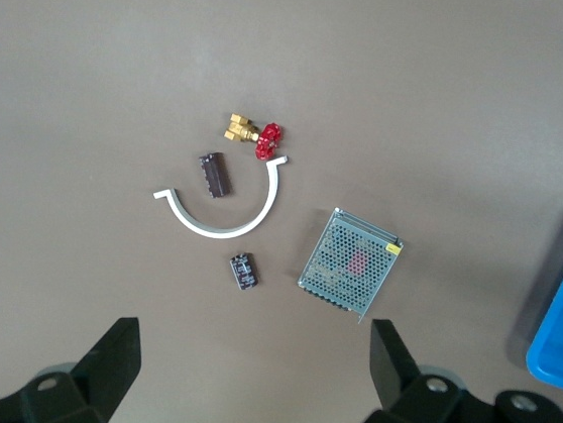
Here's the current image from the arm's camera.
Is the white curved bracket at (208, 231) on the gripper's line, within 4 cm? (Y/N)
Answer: N
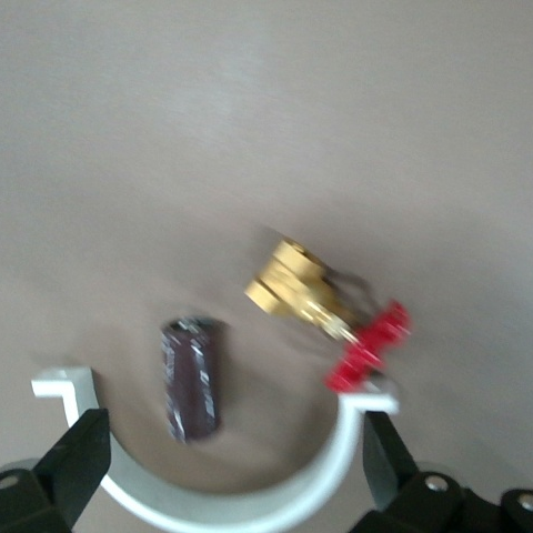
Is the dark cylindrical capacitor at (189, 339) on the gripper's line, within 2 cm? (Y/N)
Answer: N
